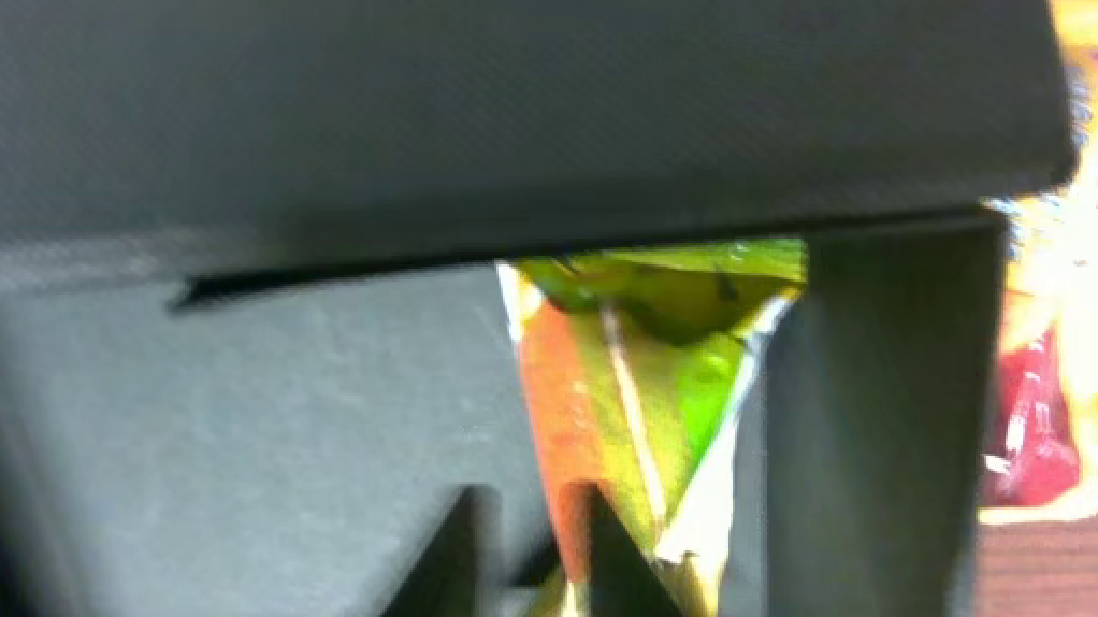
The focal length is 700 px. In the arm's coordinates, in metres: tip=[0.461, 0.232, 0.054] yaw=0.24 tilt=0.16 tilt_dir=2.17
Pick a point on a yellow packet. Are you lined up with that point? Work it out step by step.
Yellow packet: pixel (1094, 228)
Spot straight below the gripper: (531, 436)
Gap right in the picture ≈ 0.095 m
Gap up in the picture ≈ 0.035 m
Picture right, in the arm's axes = (cos(yaw), sin(yaw)) = (cos(0.24), sin(0.24)) = (0.971, 0.238)
Picture up, in the arm's axes = (-sin(yaw), cos(yaw)) = (-0.238, 0.971)
Move = gap right * picture right + gap up * picture up = 0.095 * (0.971, 0.238) + 0.035 * (-0.238, 0.971) = (0.084, 0.057) m
Goal = tip + move = (0.461, 0.232) + (0.084, 0.057) = (0.545, 0.289) m
Distance to move = sqrt(0.084^2 + 0.057^2) = 0.102 m
Lined up (within 0.02 m)? 0.102 >= 0.02, so no
